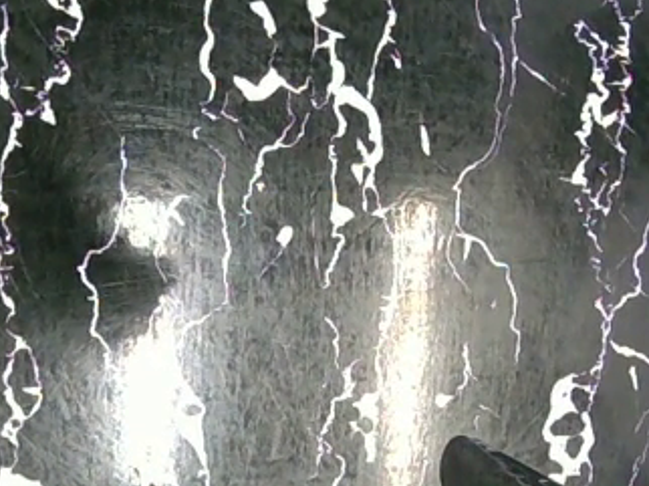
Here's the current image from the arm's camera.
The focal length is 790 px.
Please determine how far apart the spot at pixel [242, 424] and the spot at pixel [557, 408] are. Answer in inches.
5.2 in

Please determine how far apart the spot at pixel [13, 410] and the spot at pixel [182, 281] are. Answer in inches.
2.6 in

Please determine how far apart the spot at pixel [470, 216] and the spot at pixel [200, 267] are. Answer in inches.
4.0 in

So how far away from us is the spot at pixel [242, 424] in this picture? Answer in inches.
10.4 in

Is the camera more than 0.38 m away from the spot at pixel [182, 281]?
No

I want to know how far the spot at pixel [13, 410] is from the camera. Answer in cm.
23.2 cm

